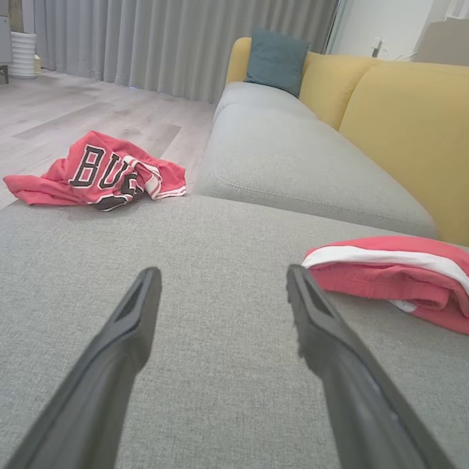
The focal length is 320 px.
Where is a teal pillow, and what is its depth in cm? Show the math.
Pixel: (278, 51)
Edge pixels: (250, 56), (302, 68)
Apparent size = √((302 − 250)² + (68 − 56)²) = 53 px
Actual size ≈ 43.2 cm
Distance from the camera = focal length × actual size / apparent size = 320 × 43.2 / 53 = 260.8 cm
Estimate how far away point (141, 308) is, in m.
0.084
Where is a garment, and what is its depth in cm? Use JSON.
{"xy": [107, 171], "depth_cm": 39.7}
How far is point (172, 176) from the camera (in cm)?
50.1
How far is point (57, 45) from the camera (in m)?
3.289
